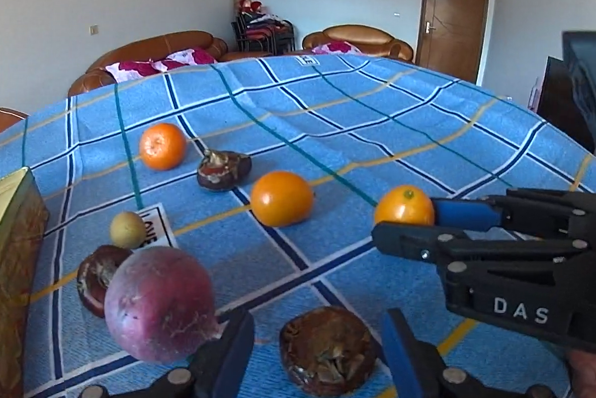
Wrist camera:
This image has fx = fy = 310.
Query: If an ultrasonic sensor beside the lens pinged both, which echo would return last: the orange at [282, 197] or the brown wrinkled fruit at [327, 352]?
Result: the orange
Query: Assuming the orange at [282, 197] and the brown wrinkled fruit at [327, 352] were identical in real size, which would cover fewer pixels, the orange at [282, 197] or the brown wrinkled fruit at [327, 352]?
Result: the orange
